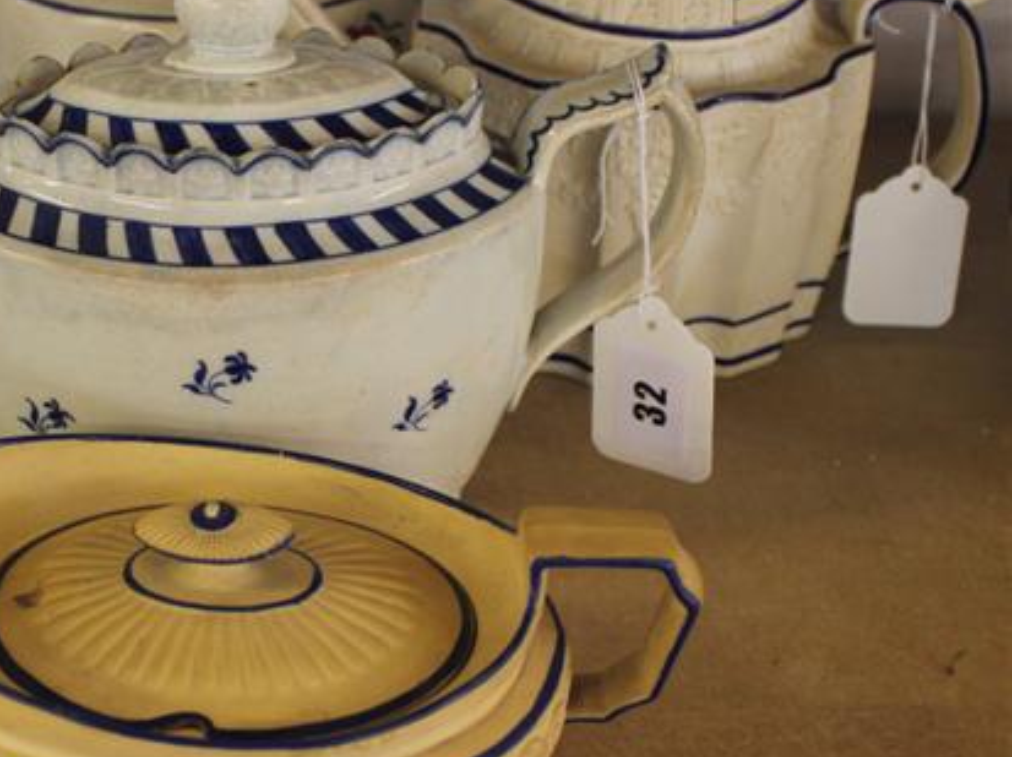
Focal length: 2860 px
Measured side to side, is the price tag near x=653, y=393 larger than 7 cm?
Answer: No
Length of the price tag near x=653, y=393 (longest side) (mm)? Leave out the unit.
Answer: 47
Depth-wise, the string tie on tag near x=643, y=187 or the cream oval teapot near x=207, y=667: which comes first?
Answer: cream oval teapot
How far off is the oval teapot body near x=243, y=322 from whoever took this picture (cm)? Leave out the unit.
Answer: 68.0
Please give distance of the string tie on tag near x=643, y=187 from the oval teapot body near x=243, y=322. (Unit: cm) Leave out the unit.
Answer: 13.3
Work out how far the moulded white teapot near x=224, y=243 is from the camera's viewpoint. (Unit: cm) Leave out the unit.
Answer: 68.2
